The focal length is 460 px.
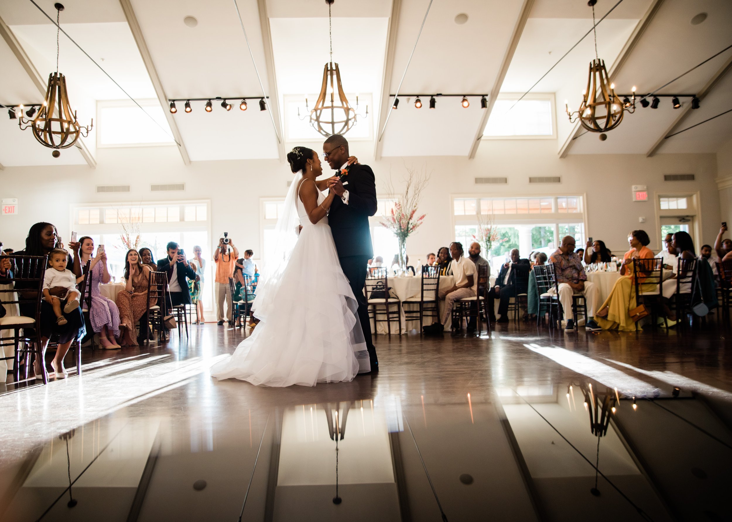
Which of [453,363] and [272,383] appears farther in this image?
[453,363]

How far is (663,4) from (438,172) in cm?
546

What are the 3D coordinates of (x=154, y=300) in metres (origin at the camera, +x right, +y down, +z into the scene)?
(-2.87, 0.53, 6.23)

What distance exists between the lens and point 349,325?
10.1ft

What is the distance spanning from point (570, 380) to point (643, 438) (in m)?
1.12

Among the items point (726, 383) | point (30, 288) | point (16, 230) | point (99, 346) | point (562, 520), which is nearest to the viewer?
point (562, 520)

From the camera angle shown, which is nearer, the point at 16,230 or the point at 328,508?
the point at 328,508

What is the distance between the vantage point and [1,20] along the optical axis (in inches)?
330

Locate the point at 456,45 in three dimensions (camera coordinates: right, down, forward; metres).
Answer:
(1.79, -4.28, 9.15)

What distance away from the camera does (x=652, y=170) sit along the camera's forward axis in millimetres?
11969

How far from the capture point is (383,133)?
1086 cm

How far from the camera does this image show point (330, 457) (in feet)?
4.96

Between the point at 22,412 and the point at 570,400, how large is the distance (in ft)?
9.09

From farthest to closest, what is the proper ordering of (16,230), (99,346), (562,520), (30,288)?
1. (16,230)
2. (99,346)
3. (30,288)
4. (562,520)

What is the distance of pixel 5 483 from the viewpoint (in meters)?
1.40

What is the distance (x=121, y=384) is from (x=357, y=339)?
1.62m

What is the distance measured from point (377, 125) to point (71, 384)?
8908 millimetres

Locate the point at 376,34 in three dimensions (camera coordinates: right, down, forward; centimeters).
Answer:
(21, -461, 934)

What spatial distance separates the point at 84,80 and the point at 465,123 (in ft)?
29.3

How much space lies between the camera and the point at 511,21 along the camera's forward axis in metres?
8.66

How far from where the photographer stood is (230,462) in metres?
1.50

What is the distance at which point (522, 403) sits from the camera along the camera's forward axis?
2176mm
